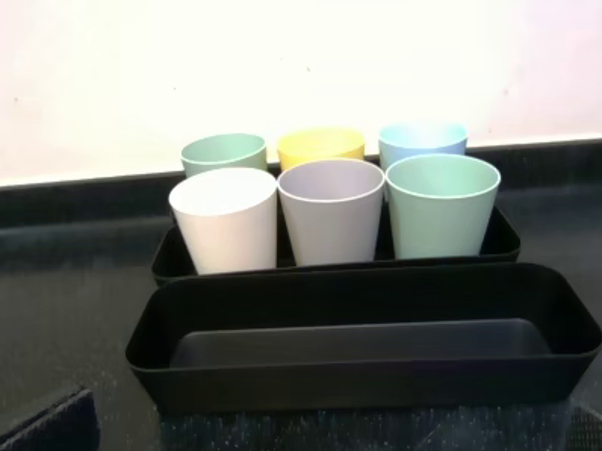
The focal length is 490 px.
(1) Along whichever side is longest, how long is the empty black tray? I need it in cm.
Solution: Roughly 26.8 cm
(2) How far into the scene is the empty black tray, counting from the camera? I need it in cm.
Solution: Roughly 33.3 cm
